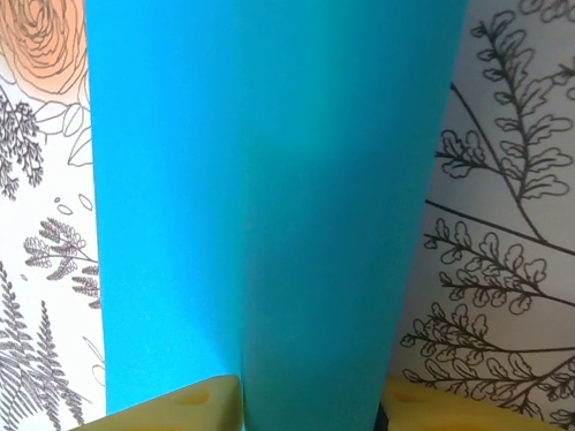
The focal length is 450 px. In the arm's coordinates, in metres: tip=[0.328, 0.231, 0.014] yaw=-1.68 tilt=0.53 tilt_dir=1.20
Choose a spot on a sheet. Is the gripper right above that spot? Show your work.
Sheet: pixel (307, 176)
Spot straight below the gripper: (304, 393)
Gap right in the picture ~ 0.008 m
Gap up in the picture ~ 0.049 m
Picture right, in the arm's axes = (cos(yaw), sin(yaw)) = (cos(-1.68), sin(-1.68)) = (-0.109, -0.994)
Picture up, in the arm's axes = (-sin(yaw), cos(yaw)) = (0.994, -0.109)
Move = gap right * picture right + gap up * picture up = 0.008 * (-0.109, -0.994) + 0.049 * (0.994, -0.109) = (0.048, -0.013) m
Target = tip + move = (0.328, 0.231) + (0.048, -0.013) = (0.376, 0.218) m
Distance to move = sqrt(0.048**2 + (-0.013)**2) = 0.050 m
Lined up (within 0.02 m)? 0.050 >= 0.02, so no
